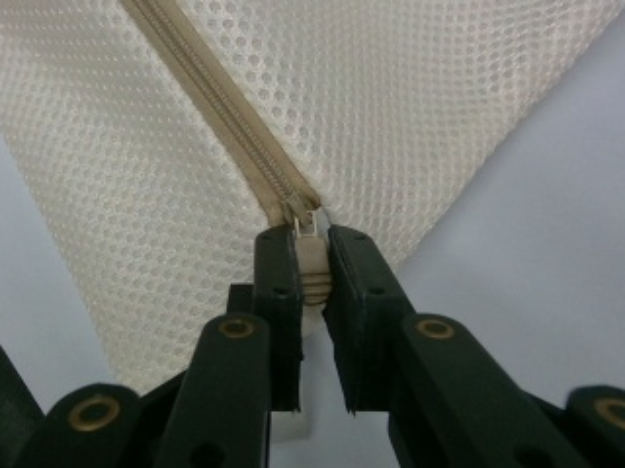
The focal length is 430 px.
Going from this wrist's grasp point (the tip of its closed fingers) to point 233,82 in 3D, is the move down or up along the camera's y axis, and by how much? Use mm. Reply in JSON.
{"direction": "up", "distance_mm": 49}

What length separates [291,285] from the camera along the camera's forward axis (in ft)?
0.261

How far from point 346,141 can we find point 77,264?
0.319ft

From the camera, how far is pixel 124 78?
0.401ft

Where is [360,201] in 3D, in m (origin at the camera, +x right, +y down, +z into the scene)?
(0.013, -0.009, 0.119)

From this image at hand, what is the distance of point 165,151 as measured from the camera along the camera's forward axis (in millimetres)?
121

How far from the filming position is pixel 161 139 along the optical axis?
0.121m

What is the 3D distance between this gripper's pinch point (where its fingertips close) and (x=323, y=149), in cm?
3.2

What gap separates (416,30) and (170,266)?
10.8cm

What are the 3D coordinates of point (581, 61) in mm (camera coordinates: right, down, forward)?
(89, -58, 150)

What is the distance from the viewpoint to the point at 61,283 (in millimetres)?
155

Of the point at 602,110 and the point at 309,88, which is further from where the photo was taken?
the point at 602,110

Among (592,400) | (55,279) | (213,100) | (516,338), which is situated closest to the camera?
(592,400)

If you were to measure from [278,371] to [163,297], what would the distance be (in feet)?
0.183

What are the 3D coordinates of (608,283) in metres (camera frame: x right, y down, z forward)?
(0.090, 0.015, 0.138)

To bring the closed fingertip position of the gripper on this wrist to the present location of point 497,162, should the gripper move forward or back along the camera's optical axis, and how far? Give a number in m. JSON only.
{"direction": "forward", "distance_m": 0.022}

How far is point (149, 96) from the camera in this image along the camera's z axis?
4.72 inches

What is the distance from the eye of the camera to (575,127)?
5.81 inches

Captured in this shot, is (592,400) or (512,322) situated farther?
(512,322)

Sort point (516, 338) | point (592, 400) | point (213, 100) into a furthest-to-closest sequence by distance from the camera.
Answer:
point (516, 338), point (213, 100), point (592, 400)

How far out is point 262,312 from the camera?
7.6 centimetres

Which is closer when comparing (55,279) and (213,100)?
(213,100)

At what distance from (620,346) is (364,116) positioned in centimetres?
10.3

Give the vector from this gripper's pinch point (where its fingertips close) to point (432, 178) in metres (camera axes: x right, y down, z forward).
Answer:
(0.038, -0.025, 0.019)

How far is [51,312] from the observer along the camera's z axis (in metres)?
0.154

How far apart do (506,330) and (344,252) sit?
7.3 cm

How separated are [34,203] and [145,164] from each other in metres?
0.071
